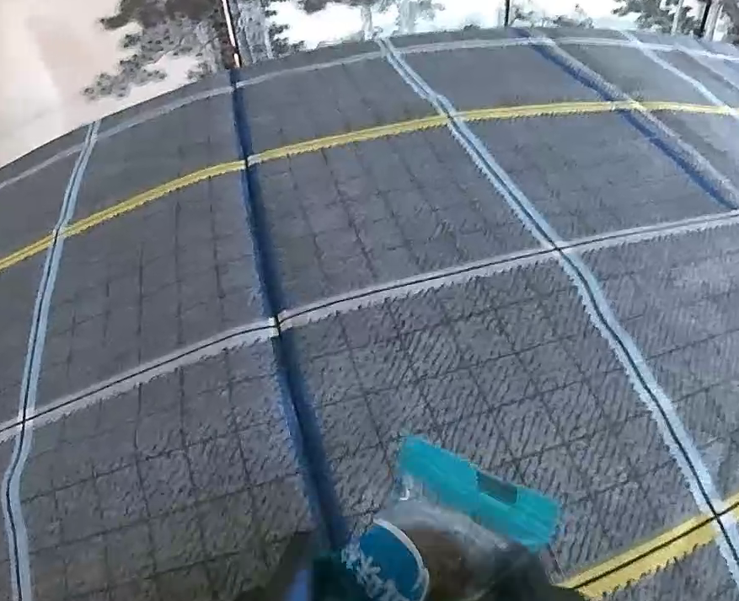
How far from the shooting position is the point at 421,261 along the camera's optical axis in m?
0.185

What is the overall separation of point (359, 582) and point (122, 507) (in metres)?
0.078

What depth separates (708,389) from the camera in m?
0.140

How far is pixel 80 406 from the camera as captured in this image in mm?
158

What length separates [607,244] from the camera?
18.6 cm

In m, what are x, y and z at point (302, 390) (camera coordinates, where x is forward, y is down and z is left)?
(0.152, 0.026, 0.020)

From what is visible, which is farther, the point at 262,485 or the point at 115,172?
the point at 115,172

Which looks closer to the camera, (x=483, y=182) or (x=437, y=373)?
(x=437, y=373)

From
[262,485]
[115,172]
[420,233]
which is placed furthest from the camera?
[115,172]

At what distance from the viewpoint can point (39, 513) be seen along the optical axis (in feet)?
0.433

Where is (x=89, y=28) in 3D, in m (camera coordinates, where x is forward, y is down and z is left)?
(0.617, -0.429, 0.413)

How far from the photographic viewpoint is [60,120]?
703 mm

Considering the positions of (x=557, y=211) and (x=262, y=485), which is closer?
(x=262, y=485)

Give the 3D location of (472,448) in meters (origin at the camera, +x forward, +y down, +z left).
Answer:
(0.134, 0.040, -0.028)

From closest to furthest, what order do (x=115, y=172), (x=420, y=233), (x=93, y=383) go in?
(x=93, y=383), (x=420, y=233), (x=115, y=172)

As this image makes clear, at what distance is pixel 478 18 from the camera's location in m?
0.844

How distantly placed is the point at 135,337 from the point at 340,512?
4.01 inches

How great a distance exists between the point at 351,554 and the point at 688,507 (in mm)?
94

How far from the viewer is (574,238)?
189 millimetres

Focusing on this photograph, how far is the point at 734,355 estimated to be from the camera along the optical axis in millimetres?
147

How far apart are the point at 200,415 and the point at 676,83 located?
1.200ft

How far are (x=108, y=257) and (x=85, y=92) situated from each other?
0.667 metres

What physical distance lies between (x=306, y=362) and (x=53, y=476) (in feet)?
0.307
